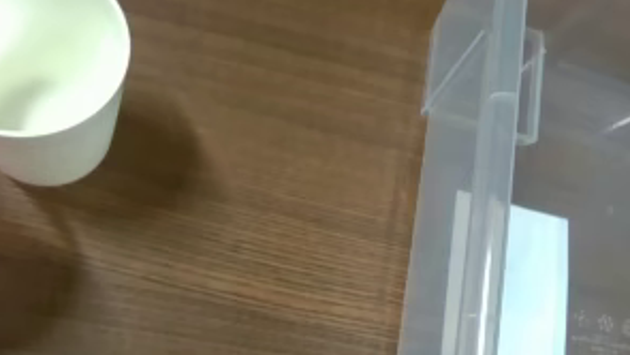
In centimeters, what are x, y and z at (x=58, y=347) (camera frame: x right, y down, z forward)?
(-11.2, 7.5, 30.7)

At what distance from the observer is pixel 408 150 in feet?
1.256

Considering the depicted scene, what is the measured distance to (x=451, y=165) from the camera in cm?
32.1

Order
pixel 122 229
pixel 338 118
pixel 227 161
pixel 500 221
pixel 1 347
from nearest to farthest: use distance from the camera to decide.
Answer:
1. pixel 500 221
2. pixel 1 347
3. pixel 122 229
4. pixel 227 161
5. pixel 338 118

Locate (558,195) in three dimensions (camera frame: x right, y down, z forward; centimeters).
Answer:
(14.1, 1.0, 39.1)

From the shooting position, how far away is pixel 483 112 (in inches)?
9.70

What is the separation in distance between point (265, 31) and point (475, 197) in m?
0.194

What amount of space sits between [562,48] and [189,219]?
0.246m

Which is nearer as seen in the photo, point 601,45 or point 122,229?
point 122,229

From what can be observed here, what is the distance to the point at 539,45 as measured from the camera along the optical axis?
1.362 feet

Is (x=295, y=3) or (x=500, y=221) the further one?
(x=295, y=3)

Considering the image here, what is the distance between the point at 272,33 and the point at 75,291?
170 mm

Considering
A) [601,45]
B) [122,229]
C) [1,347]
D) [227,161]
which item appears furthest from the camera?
[601,45]

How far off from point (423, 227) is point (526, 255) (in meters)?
0.072

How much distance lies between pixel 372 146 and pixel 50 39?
0.537 ft

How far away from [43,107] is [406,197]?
0.185 m

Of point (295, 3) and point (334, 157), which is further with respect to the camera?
point (295, 3)

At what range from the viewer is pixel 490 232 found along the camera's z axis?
0.224 metres

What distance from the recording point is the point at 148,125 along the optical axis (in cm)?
35.4

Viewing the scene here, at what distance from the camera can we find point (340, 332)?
13.27 inches

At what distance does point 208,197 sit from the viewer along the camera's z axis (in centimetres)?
34.8

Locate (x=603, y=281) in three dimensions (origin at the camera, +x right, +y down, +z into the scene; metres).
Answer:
(0.164, 0.058, 0.378)

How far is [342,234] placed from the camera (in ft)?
1.168
